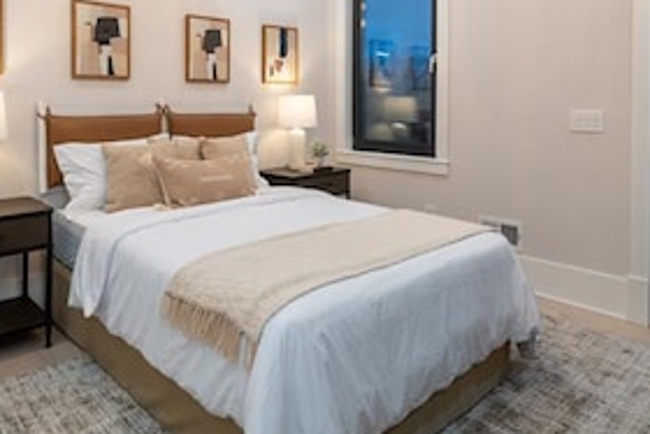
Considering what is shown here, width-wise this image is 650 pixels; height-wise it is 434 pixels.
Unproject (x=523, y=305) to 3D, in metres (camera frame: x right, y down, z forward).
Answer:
(0.84, 0.34, 2.61)

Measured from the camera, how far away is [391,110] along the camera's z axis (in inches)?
173

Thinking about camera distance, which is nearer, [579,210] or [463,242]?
[463,242]

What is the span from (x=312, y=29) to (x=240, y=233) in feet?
8.67

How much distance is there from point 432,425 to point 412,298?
0.58 metres

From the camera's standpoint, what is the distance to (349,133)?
4.67 m

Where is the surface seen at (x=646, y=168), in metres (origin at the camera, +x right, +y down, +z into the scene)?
(1.74, -0.33, 3.18)

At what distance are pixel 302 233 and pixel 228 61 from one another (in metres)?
1.98

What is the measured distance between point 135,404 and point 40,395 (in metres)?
0.43

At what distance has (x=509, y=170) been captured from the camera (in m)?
3.73

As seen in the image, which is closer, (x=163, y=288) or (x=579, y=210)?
(x=163, y=288)

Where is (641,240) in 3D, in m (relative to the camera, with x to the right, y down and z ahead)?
(1.71, 0.06, 3.28)

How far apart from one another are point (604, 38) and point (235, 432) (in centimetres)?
292

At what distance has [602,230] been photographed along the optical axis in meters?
3.42

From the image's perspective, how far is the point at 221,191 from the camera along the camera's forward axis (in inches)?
116

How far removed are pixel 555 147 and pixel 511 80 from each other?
20.1 inches

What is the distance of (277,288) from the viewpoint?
1.76 metres

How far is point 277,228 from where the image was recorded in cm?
248

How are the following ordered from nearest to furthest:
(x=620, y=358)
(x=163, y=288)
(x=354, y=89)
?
(x=163, y=288), (x=620, y=358), (x=354, y=89)

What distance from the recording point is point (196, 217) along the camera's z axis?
261 cm

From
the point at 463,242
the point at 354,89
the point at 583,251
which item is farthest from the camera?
the point at 354,89

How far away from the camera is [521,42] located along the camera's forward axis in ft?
11.4

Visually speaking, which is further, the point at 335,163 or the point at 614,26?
the point at 335,163
